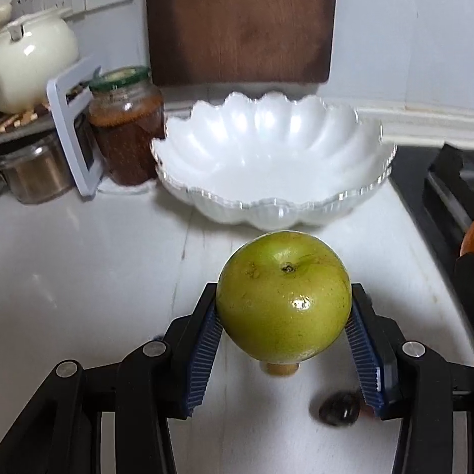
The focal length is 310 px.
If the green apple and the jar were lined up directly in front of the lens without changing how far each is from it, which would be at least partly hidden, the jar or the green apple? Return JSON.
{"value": "the jar"}
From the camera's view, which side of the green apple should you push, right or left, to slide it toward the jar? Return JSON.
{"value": "right"}
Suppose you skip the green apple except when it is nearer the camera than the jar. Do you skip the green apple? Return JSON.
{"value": "no"}
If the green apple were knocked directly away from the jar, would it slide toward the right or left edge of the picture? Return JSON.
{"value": "right"}
